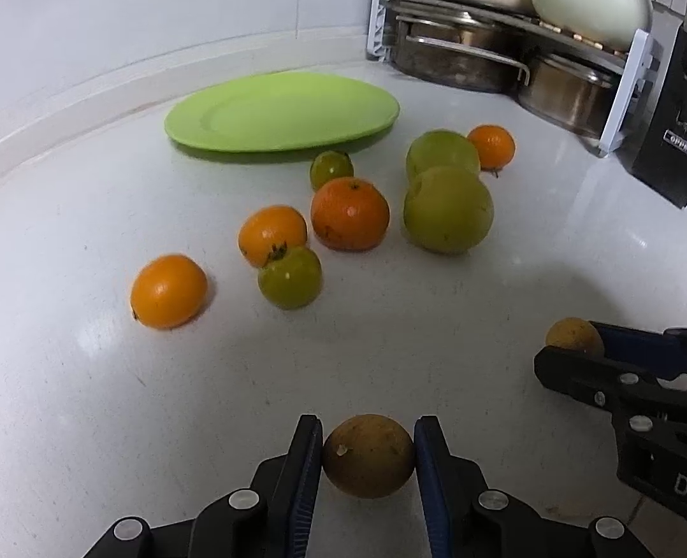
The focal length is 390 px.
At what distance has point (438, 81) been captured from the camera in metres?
0.497

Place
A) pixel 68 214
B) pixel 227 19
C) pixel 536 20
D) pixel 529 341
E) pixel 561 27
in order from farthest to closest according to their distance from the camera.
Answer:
pixel 227 19 → pixel 536 20 → pixel 561 27 → pixel 68 214 → pixel 529 341

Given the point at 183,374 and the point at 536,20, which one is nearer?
the point at 183,374

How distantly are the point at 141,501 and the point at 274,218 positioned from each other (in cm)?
14.1

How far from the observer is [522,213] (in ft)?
0.857

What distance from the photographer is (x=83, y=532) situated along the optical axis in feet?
0.333

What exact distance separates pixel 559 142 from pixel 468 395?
37.5cm

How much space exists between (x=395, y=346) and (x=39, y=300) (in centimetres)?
21.1

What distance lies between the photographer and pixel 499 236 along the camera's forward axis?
0.237m

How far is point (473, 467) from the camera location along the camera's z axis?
85 millimetres

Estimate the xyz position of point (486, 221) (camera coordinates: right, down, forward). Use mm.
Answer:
(76, -32, 199)

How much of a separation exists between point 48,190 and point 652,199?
60.8 centimetres

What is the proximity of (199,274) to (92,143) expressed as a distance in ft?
1.035

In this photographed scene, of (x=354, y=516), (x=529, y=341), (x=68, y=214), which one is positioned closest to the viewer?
(x=354, y=516)

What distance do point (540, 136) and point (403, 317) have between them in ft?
1.129

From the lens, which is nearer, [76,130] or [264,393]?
[264,393]

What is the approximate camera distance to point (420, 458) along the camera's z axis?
0.100 m

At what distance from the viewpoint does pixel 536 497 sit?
0.393 feet

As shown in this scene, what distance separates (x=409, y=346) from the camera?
17.2 cm

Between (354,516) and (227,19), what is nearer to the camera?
(354,516)

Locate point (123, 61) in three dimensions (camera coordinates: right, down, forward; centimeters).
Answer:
(-27.1, -27.5, 37.1)

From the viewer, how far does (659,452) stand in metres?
0.064

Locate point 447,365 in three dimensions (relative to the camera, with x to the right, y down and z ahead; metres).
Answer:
(0.046, 0.038, 0.165)
